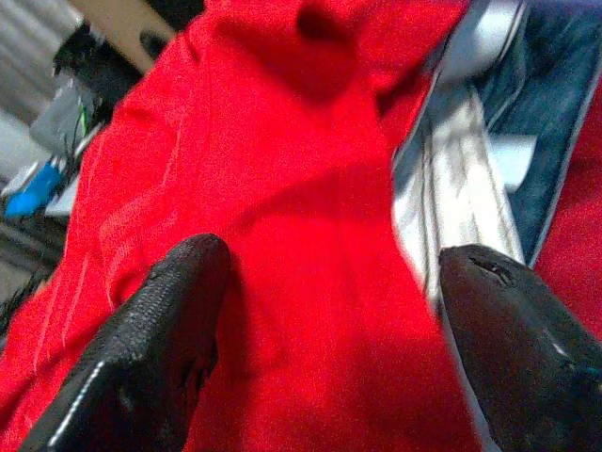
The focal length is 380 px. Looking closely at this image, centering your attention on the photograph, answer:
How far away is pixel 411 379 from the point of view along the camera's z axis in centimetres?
8.8

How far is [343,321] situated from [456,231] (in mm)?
63

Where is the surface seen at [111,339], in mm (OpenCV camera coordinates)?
(-30, 18, 60)

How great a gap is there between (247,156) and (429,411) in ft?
0.28

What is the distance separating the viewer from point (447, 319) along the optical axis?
0.302 ft

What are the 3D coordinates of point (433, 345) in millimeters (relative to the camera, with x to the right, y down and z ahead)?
(31, 28, 90)

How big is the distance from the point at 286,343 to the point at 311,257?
2.4 centimetres

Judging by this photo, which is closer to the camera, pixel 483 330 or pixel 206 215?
pixel 483 330

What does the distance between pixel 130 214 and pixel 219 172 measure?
0.03 meters

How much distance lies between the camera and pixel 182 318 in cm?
6.8

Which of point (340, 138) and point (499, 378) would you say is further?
point (340, 138)

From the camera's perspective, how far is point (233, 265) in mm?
104

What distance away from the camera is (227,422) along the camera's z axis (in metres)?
0.09

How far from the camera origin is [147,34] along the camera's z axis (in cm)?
77.0

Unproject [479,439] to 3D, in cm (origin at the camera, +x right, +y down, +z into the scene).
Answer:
(3.8, 4.5, 7.9)

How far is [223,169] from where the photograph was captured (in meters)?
0.12

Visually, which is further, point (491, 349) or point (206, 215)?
point (206, 215)

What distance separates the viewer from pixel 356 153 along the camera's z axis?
0.380 ft

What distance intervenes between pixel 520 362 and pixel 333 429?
0.04m

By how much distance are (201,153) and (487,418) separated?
10.7 centimetres

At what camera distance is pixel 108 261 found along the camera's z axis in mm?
116
